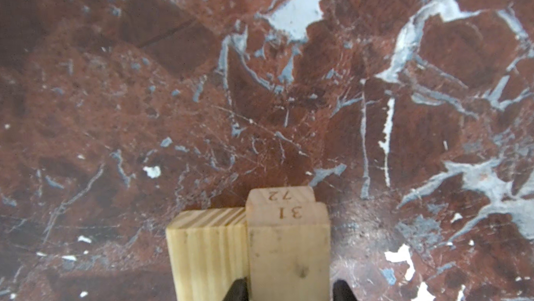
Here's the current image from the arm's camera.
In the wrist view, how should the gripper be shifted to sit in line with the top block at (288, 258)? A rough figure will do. Left by 1 mm, up by 24 mm
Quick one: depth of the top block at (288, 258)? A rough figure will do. 79 mm
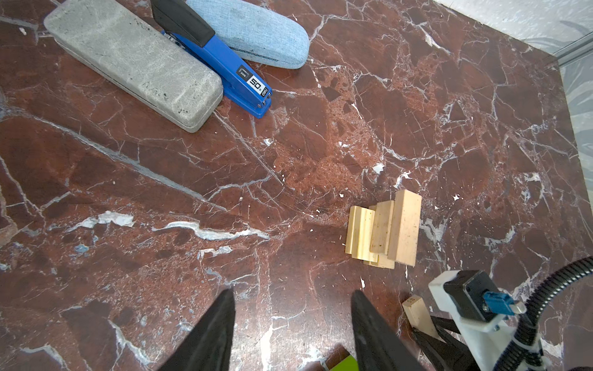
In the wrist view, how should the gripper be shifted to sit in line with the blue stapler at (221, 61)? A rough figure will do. Left by 80 mm, up by 99 mm
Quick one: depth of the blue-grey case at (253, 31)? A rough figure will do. 261 mm
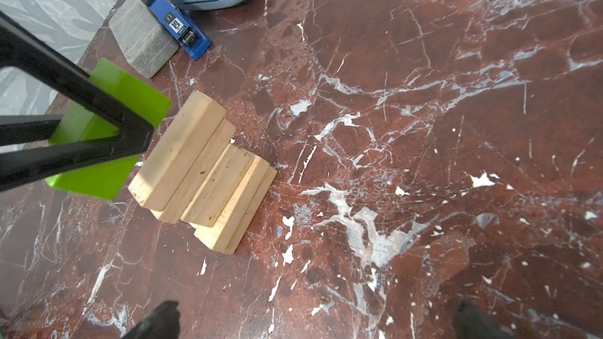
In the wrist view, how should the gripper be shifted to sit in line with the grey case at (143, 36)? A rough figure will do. Left by 226 mm, up by 54 mm
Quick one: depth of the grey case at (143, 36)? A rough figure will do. 378 mm
